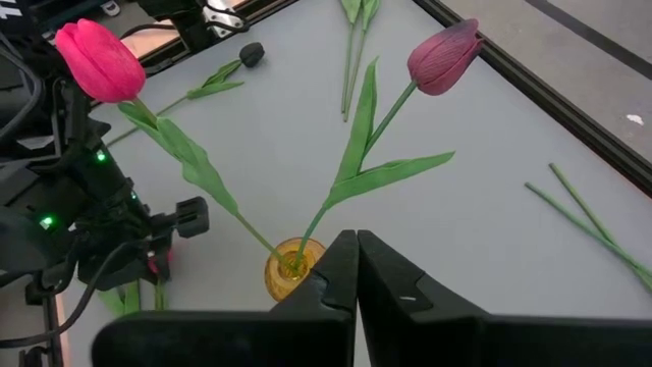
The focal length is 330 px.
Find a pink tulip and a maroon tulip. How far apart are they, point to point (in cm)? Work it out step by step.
Pink tulip: at (100, 61), depth ≈ 18.9 cm
Maroon tulip: at (444, 56), depth ≈ 19.0 cm
Gap across the image ≈ 20.0 cm
Depth gap = 19.0 - 18.9 = 0.1 cm
Total distance = sqrt(gap across the image^2 + depth gap^2) = sqrt(20.0^2 + 0.1^2) = 20.0 cm
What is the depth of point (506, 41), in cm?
158.0
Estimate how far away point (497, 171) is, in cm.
42.8
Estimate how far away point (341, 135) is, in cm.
49.4
